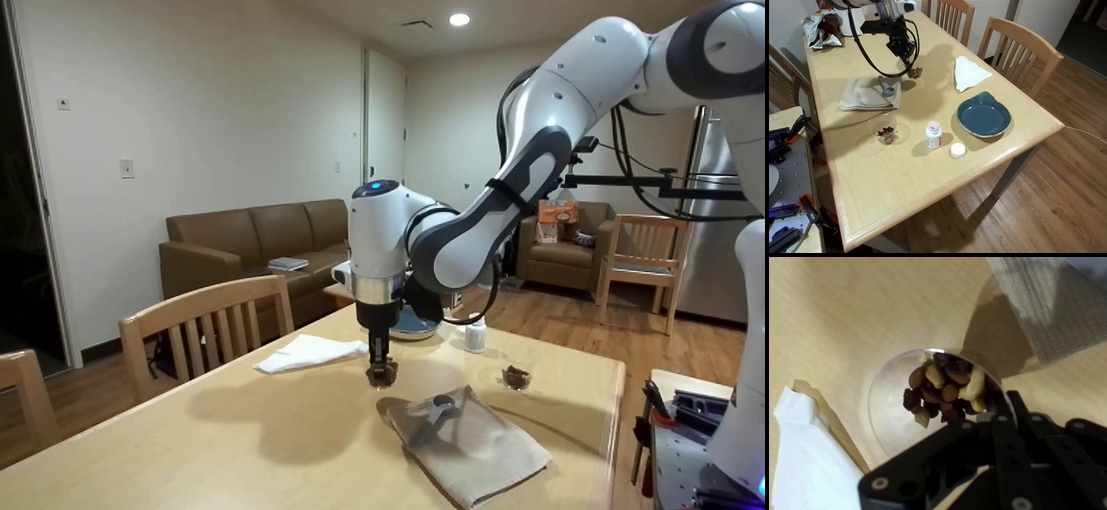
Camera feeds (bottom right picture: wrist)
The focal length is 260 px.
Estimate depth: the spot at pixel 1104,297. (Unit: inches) ~7.2 in.
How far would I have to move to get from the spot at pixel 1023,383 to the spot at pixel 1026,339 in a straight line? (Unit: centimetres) ~4.1 cm.
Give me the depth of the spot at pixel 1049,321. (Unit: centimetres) ~20.0 cm.
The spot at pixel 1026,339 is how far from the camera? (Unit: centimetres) ~22.2 cm.
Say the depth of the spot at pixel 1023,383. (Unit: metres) ~0.234 m.
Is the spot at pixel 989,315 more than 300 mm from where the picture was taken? No.
